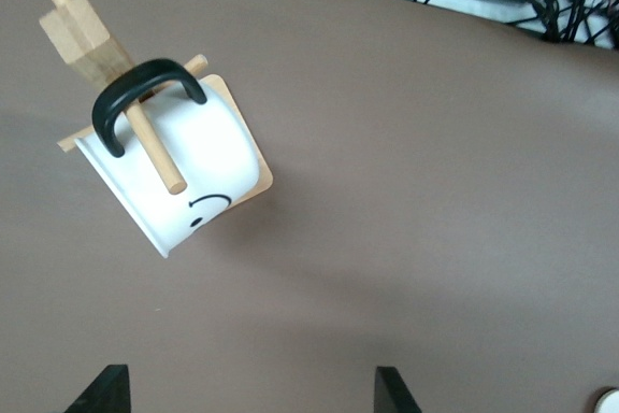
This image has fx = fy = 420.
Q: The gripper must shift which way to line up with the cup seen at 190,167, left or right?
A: For the cup seen at 190,167, it's left.
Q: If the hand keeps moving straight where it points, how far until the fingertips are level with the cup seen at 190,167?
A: Approx. 93 millimetres.
